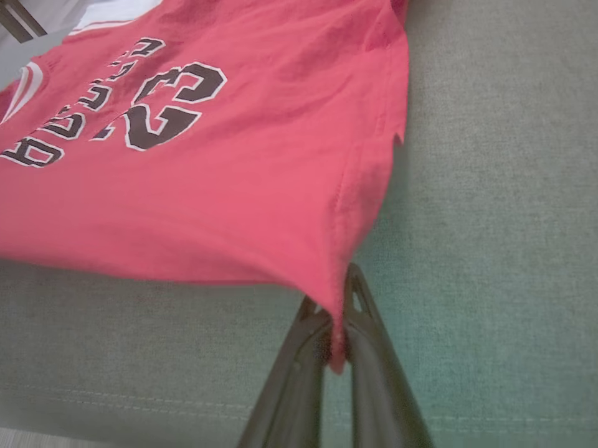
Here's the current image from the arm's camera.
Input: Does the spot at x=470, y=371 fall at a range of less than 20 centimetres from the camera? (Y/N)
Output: Y
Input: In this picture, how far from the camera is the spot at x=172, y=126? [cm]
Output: Approx. 22 centimetres
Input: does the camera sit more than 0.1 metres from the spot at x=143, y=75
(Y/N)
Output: Y
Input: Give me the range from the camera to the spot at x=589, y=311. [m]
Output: Approx. 0.12 metres
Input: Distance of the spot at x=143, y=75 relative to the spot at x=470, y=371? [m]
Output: Approx. 0.31 metres
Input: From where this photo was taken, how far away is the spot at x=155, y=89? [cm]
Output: Approx. 25 centimetres
